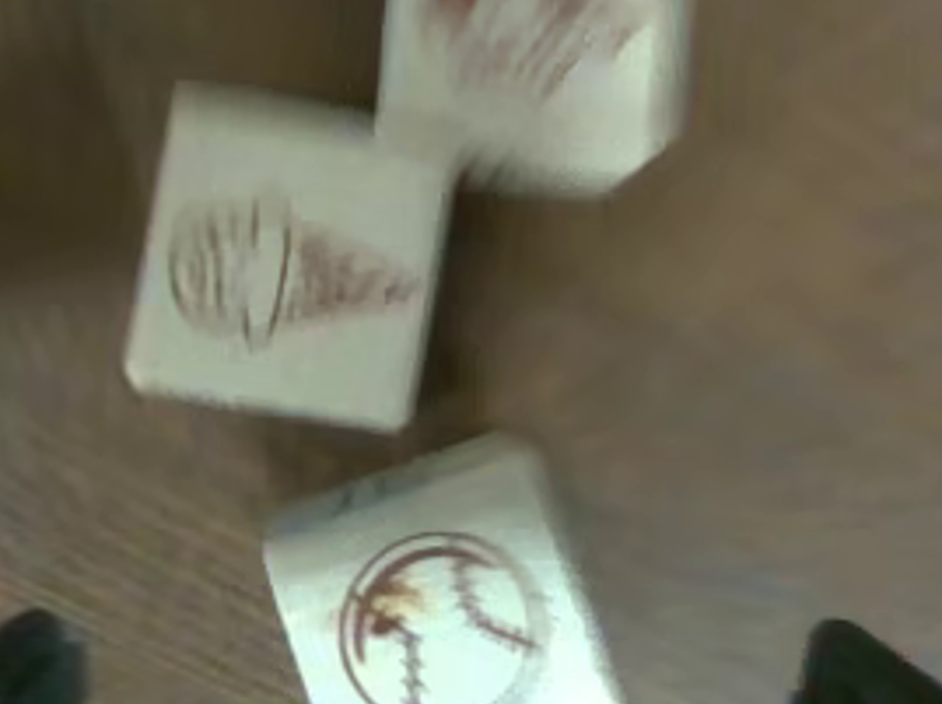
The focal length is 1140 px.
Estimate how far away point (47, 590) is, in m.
0.144
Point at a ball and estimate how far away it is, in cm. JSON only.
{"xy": [439, 625], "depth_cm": 11.7}
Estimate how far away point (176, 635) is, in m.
0.145
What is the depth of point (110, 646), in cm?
14.4
